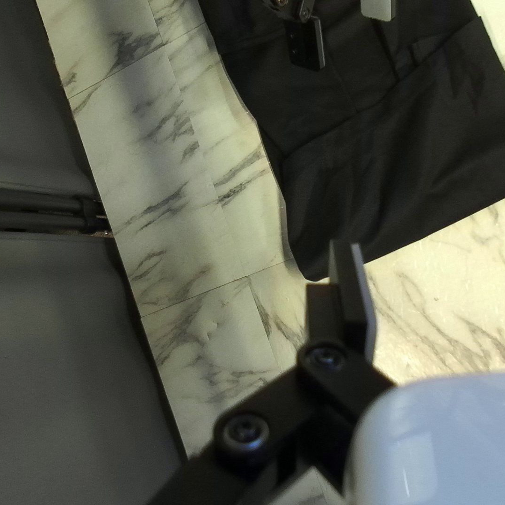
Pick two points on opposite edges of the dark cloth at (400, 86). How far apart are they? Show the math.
Real span ≈ 26.0 cm
Edge pixels: (262, 138), (494, 52)
Span in the image = √((494 − 262)² + (138 − 52)²) = 247 px
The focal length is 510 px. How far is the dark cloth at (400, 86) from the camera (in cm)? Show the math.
Distance from the camera = focal length × real span / span in the image = 510 × 26.0 / 247 = 53.7 cm
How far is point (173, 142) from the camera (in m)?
0.633
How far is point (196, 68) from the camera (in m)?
0.621
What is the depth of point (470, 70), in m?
0.513
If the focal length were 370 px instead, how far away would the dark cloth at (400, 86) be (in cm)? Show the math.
Distance from the camera = focal length × real span / span in the image = 370 × 26.0 / 247 = 38.9 cm
